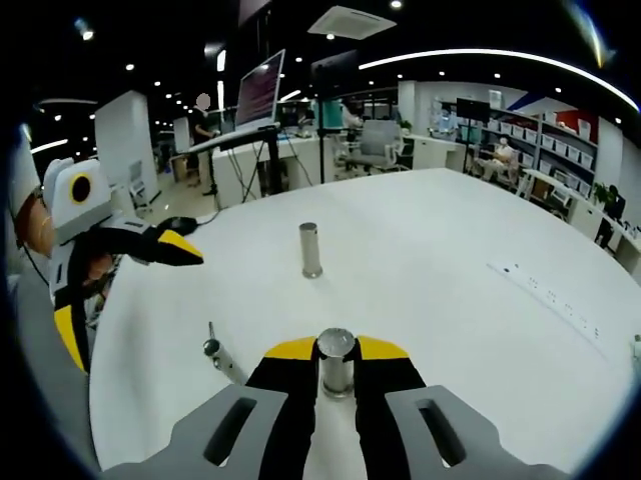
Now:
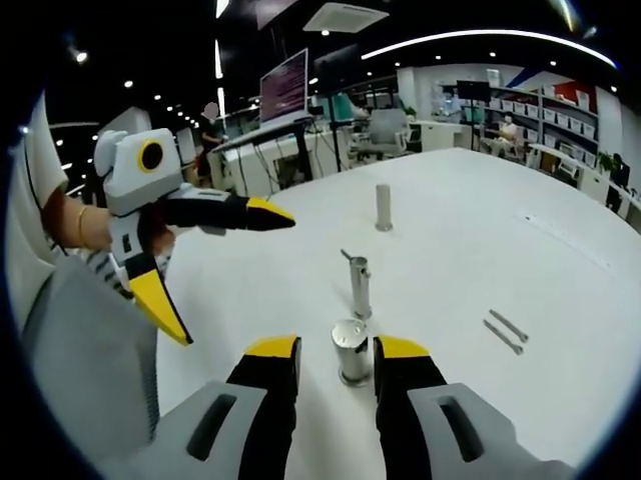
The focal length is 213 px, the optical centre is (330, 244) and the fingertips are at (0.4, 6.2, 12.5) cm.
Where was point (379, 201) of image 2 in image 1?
[304, 245]
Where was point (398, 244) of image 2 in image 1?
[331, 291]
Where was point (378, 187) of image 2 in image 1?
[302, 228]
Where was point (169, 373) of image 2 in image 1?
[105, 404]
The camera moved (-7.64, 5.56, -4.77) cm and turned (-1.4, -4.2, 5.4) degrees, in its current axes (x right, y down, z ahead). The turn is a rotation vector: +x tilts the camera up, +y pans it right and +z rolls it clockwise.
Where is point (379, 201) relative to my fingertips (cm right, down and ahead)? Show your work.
Same point in image 1: (304, 245)
Lens distortion: small
Corrected for the turn = (304, 245) rotated by (1.4, 4.2, -5.4) degrees = (320, 242)
Shift in x = 320 - 379 = -59 px
Pixels from centre = 320 - 330 = -10 px
Depth = (focal length × move right - pixels from centre × move ahead) / shift = (213 × (-7.64) - (-10) × (-4.77)) / (-59) = (-1627.32 - 47.7) / (-59) = -1675.02 / (-59) = 28.4 cm
Right of the camera ≈ 6.7 cm
Down from the camera ≈ -6.0 cm
Offset = (right, down, depth) - fingertips = (6.7, -6.0, 28.4) - (0.4, 6.2, 12.5) = (6.3, -12.2, 15.9) cm
Is that point where the fingertips would close? no
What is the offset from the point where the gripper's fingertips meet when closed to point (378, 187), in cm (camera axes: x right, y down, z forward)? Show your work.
Same point in image 1: (302, 228)
Lens distortion: small
Corrected for the turn = (302, 228) rotated by (1.4, 4.2, -5.4) degrees = (316, 225)
Shift in x = 316 - 378 = -62 px
Pixels from centre = 316 - 330 = -14 px
Depth = (focal length × move right - pixels from centre × move ahead) / shift = (213 × (-7.64) - (-14) × (-4.77)) / (-62) = (-1627.32 - 66.78) / (-62) = -1694.1 / (-62) = 27.3 cm
Right of the camera ≈ 6.4 cm
Down from the camera ≈ -7.7 cm
Offset = (right, down, depth) - fingertips = (6.4, -7.7, 27.3) - (0.4, 6.2, 12.5) = (6.0, -13.9, 14.8) cm
Is that point where the fingertips would close? no
